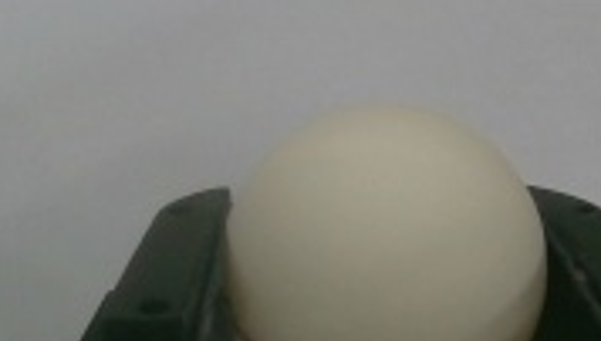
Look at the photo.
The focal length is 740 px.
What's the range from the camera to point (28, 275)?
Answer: ~195 millimetres
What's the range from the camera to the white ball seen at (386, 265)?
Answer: ~68 millimetres
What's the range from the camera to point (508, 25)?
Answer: ~275 millimetres
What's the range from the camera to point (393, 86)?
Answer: ~251 millimetres
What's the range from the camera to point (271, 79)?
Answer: ~245 millimetres
